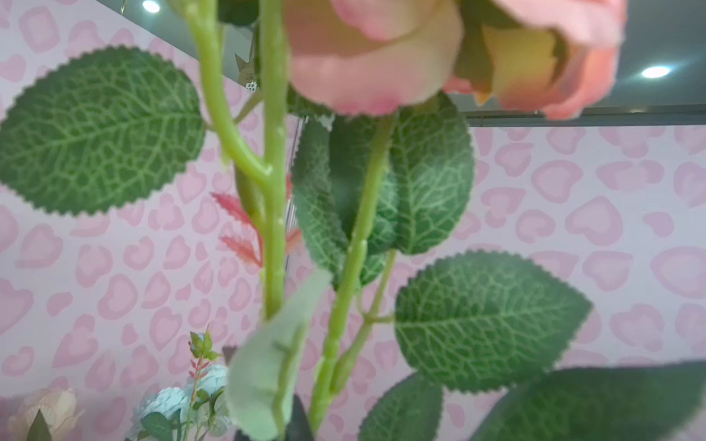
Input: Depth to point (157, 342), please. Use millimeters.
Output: Approximately 665 mm.
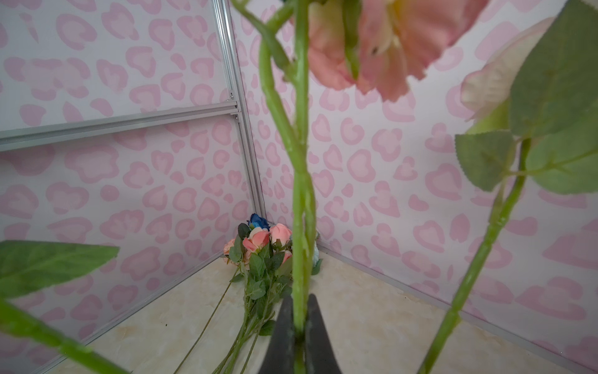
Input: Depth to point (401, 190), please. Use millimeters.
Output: Approximately 433 mm.
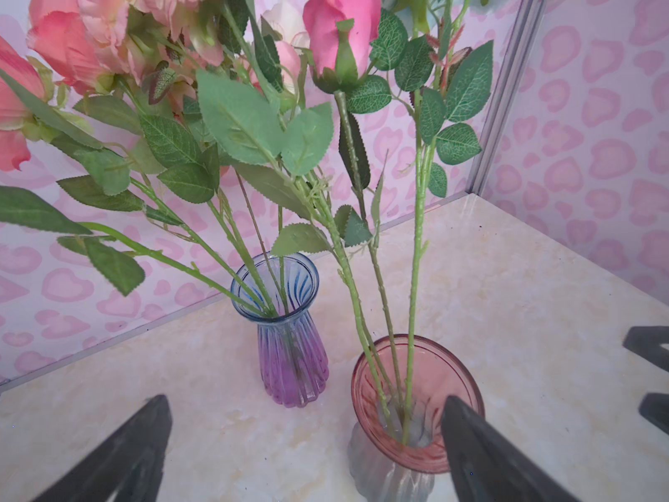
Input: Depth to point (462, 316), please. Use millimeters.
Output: Approximately 535 mm.
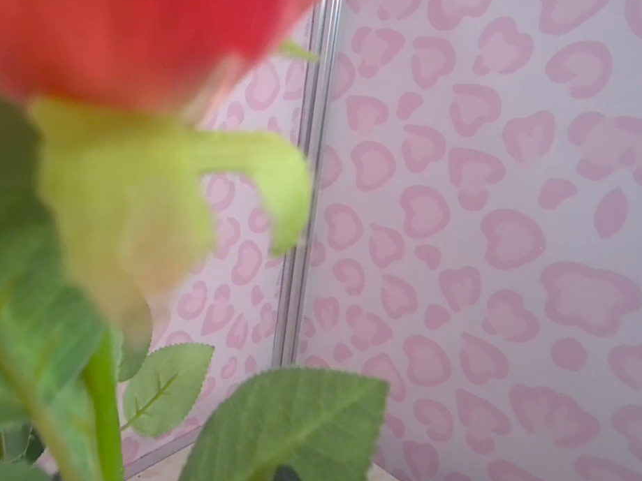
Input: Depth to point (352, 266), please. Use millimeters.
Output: Approximately 818 mm.
